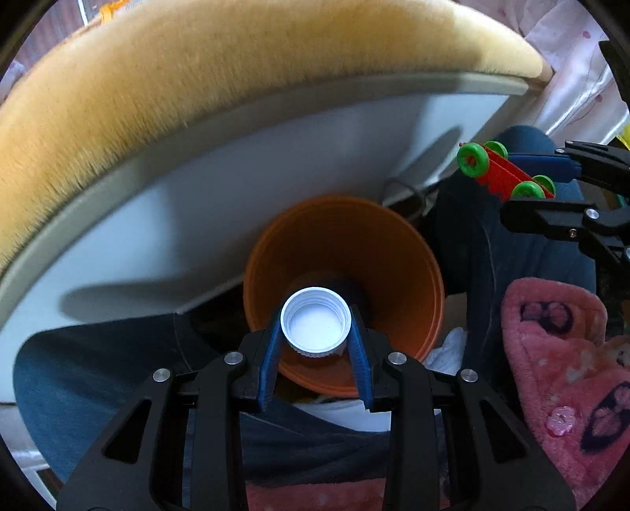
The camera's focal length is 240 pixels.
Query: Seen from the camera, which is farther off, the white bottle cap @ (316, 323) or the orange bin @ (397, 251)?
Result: orange bin
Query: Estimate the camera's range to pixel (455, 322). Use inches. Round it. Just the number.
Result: 13
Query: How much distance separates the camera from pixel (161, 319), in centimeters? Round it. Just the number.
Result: 19
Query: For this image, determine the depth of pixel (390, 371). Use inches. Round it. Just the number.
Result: 3
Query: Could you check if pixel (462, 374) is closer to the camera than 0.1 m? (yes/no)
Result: yes
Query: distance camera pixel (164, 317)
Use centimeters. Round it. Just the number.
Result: 19
